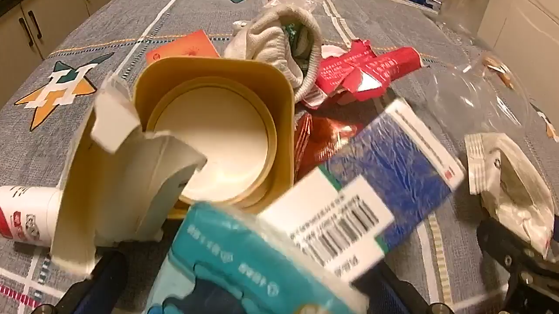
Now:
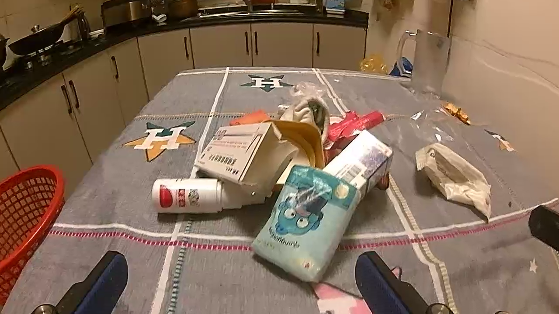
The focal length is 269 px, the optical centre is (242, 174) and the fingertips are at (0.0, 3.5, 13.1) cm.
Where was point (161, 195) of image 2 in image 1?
out of view
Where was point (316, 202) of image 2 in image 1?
out of view
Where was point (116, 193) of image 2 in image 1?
out of view
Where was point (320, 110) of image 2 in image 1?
[304, 33]
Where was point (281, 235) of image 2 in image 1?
out of view
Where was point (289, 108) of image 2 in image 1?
[246, 26]
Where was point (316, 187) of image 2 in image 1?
[243, 287]
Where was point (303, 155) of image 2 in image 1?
[257, 127]
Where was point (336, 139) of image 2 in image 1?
[331, 91]
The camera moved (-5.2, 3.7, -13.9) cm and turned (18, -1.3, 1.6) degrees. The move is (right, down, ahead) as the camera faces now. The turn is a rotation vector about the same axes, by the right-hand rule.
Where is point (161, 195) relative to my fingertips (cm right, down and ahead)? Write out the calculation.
In image 1: out of view, so can't triangulate
Depth ≈ 22.0 cm
Right of the camera ≈ -6.8 cm
Down from the camera ≈ 1.8 cm
From the fingertips = (right, down, depth) − fingertips = (-6.8, 1.8, 22.0) − (0.0, 3.5, 13.1) = (-6.8, -1.7, 8.9) cm
Is that point where the fingertips would close? no
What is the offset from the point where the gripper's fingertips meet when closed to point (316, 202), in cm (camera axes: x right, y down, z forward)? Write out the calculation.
In image 1: out of view, so can't triangulate
Depth ≈ 18.5 cm
Right of the camera = (x − centre x) × depth / focal length = (316 − 242) × 18.5 / 269 = 5.1 cm
Down from the camera = (y − centre y) × depth / focal length = (202 − 174) × 18.5 / 269 = 1.9 cm
From the fingertips = (right, down, depth) − fingertips = (5.1, 1.9, 18.5) − (0.0, 3.5, 13.1) = (5.1, -1.6, 5.4) cm
Is that point where the fingertips would close? no
